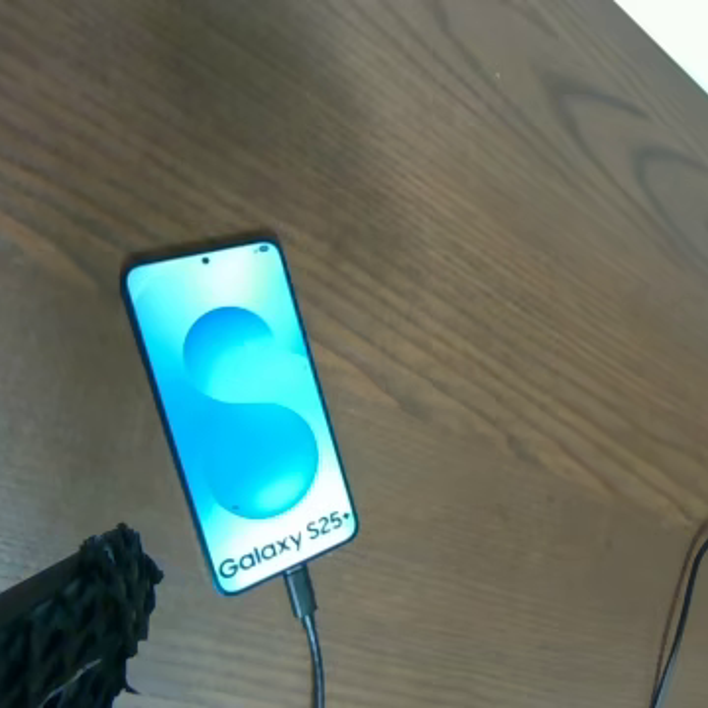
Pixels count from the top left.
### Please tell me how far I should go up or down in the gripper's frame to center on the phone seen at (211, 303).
3.6 cm down.

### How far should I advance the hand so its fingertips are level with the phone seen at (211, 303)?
About 20.5 cm.

